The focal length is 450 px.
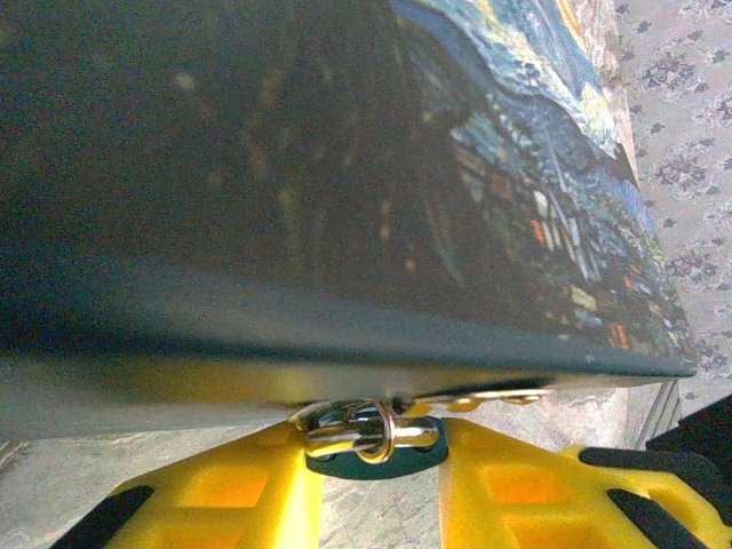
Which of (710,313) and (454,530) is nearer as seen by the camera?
(454,530)

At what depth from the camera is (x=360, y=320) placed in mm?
39

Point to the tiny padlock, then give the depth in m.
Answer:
[367,442], 0.073 m

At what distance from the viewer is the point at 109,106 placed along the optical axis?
0.031 m

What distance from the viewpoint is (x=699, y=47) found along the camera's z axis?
48.7cm

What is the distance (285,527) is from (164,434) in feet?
0.238

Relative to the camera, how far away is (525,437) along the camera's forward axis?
26.5cm

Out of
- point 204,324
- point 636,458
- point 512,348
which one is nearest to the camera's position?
point 204,324

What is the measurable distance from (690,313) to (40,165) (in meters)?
0.678

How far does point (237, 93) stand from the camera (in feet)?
0.123

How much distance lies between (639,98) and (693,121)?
64 mm

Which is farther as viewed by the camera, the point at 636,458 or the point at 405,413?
the point at 636,458

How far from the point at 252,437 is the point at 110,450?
52mm

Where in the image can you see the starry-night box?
(343, 172)

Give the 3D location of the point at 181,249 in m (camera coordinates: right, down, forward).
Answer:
(-0.013, -0.002, 0.031)

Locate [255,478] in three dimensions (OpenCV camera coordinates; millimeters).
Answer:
(-18, 32, 70)

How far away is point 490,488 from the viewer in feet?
0.209

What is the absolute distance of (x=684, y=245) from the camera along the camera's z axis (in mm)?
543

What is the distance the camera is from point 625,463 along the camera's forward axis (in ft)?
0.413
